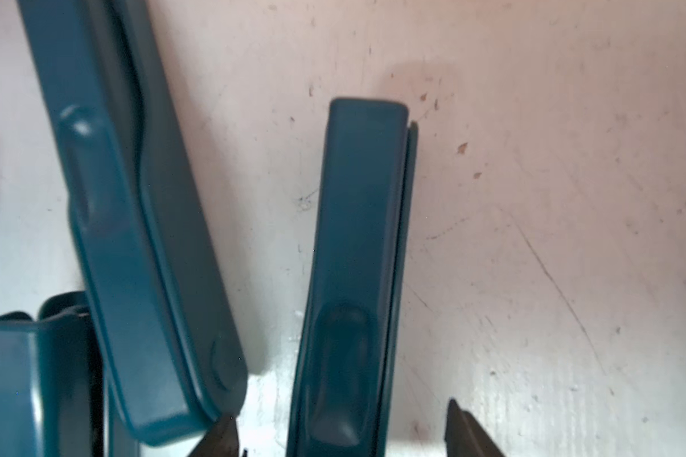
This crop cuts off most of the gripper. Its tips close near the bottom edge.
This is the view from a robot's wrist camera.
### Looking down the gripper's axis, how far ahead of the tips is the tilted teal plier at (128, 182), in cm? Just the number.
3.9

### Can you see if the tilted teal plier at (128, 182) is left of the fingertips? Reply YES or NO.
YES.

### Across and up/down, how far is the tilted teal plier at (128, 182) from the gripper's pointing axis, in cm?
6.5 to the left and 4.7 up

